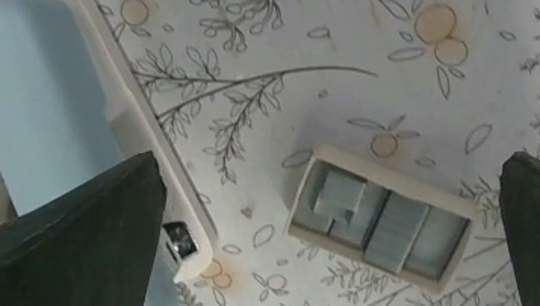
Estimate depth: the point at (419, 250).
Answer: 21.1 cm
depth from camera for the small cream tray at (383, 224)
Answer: 20.6 cm
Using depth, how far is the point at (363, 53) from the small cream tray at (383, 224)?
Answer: 5.4 cm
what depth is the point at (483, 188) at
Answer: 20.8 cm
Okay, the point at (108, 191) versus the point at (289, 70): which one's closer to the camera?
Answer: the point at (108, 191)
